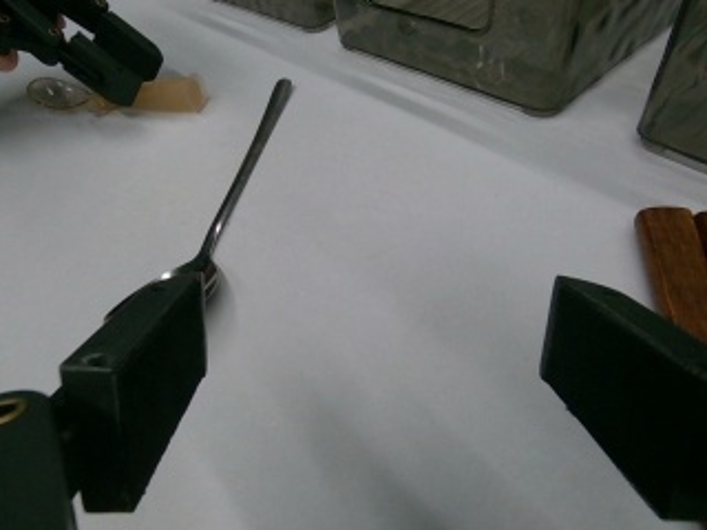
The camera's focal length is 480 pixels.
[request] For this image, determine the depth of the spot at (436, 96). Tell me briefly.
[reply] About 0.244 meters from the camera.
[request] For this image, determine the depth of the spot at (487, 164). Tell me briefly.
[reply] About 0.205 meters from the camera.
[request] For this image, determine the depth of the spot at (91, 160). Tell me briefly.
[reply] About 0.265 meters from the camera.
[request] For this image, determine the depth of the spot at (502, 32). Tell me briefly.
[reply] About 0.207 meters from the camera.
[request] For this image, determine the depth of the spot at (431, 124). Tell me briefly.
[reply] About 0.230 meters from the camera.
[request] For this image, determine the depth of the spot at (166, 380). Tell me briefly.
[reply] About 0.075 meters from the camera.
